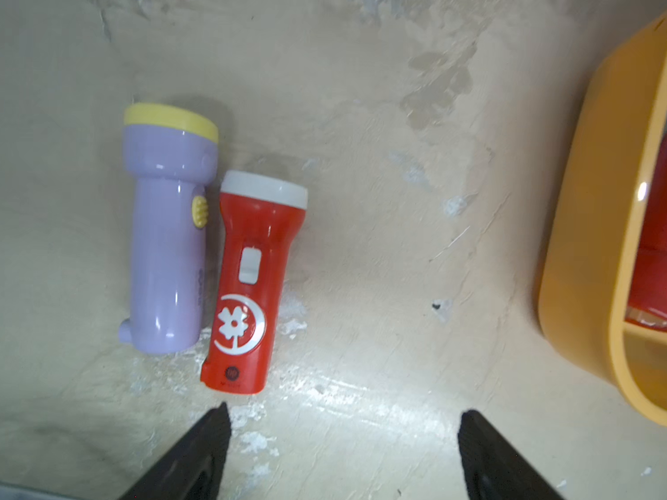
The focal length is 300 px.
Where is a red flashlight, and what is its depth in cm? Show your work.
Position in the image: (264, 204)
Edges: (235, 393), (266, 177)
Apparent span = √((266 − 235)² + (393 − 177)²) = 218 px
Actual span ≈ 11.2 cm
Distance from the camera = focal length × actual span ÷ apparent span = 300 × 11.2 ÷ 218 = 15.4 cm
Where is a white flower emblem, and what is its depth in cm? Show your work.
Position in the image: (234, 326)
Edges: (232, 312), (234, 348)
Apparent span = √((234 − 232)² + (348 − 312)²) = 36 px
Actual span ≈ 1.9 cm
Distance from the camera = focal length × actual span ÷ apparent span = 300 × 1.9 ÷ 36 = 15.8 cm
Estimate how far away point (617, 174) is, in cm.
16.8
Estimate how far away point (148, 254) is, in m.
0.15
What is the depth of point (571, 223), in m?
0.20
